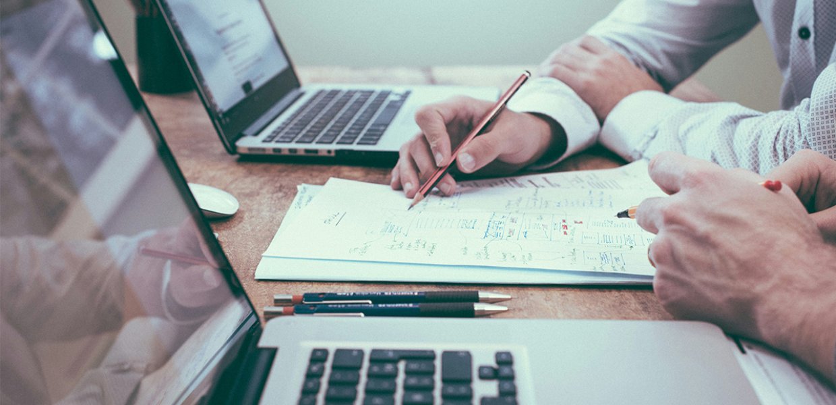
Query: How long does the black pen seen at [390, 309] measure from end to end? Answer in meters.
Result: Roughly 0.140 meters
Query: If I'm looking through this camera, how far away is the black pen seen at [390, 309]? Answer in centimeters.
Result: Roughly 40.2 centimeters
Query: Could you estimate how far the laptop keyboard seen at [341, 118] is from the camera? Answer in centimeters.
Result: Roughly 68.3 centimeters
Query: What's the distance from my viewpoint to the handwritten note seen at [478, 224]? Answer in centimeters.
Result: Roughly 49.0 centimeters
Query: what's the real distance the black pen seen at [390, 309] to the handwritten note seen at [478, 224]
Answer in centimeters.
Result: Roughly 11.6 centimeters
